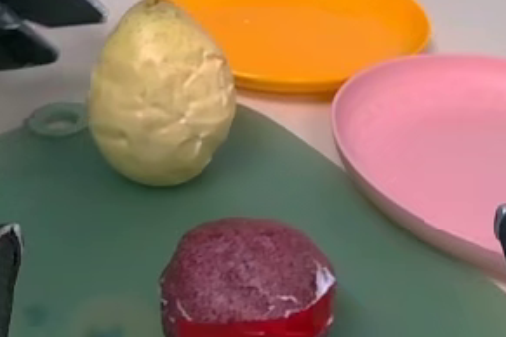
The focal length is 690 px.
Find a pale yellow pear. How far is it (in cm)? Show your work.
Pixel: (160, 106)
Edge pixels: (122, 172), (199, 26)
Apparent size = sqrt((199 - 122)**2 + (172 - 26)**2) = 165 px
Real size ~ 7.4 cm
Depth = focal length * real size / apparent size = 690 * 7.4 / 165 = 30.9 cm
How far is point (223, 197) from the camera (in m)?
0.34
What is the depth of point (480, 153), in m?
0.37
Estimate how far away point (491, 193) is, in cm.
33.7
